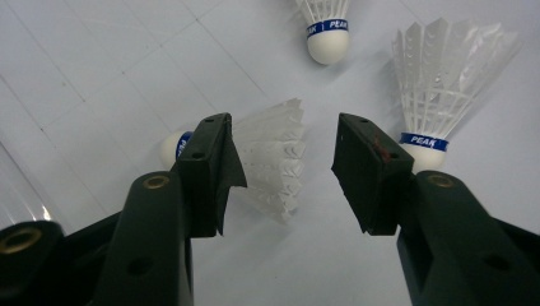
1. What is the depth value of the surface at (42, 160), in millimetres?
It's roughly 165 millimetres from the lens.
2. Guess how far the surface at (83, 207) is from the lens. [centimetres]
Somewhere near 16.1 centimetres.
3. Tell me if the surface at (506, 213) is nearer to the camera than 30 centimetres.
Yes.
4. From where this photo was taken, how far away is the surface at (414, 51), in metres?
About 0.145 metres.
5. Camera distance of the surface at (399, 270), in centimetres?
About 16.3 centimetres.
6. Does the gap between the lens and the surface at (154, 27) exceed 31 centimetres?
No.
